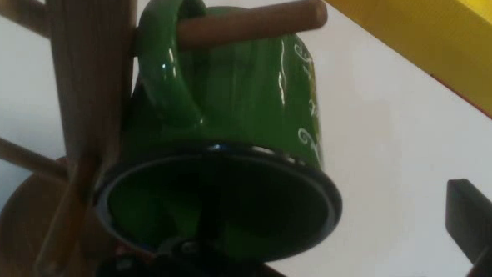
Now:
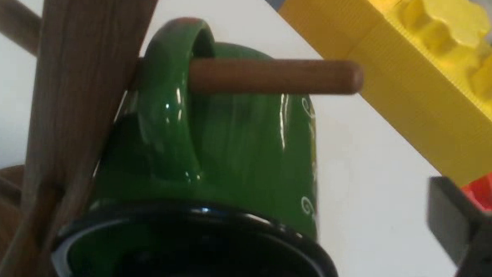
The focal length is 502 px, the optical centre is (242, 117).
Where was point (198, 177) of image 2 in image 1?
[201, 121]
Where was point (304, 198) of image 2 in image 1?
[301, 130]
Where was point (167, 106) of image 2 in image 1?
[164, 65]
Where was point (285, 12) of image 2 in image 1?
out of view
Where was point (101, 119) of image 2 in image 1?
[113, 86]
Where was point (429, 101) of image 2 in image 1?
[465, 41]
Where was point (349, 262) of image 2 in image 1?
[393, 206]
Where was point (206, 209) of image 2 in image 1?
[210, 147]
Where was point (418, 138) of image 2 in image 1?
[459, 80]
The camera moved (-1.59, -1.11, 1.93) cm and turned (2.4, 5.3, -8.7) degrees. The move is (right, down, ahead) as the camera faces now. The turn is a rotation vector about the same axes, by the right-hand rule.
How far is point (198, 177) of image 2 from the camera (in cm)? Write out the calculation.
Match in image 1: (201, 121)
Lens distortion: small
Corrected for the turn = (201, 121) rotated by (-2.4, -5.3, 8.7) degrees = (152, 132)
Parallax in x = 152 - 198 = -46 px
Pixels from centre = 152 - 242 = -90 px
Depth = (focal length * move right - pixels from centre * move ahead) / parallax = (502 * (-1.59) - (-90) * 1.93) / (-46) = (-798.18 - (-173.7)) / (-46) = -624.48 / (-46) = 13.6 cm
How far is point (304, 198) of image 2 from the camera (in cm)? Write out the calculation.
Match in image 1: (301, 130)
Lens distortion: small
Corrected for the turn = (301, 130) rotated by (-2.4, -5.3, 8.7) degrees = (250, 156)
Parallax in x = 250 - 304 = -54 px
Pixels from centre = 250 - 242 = 8 px
Depth = (focal length * move right - pixels from centre * move ahead) / parallax = (502 * (-1.59) - 8 * 1.93) / (-54) = (-798.18 - 15.44) / (-54) = -813.62 / (-54) = 15.1 cm
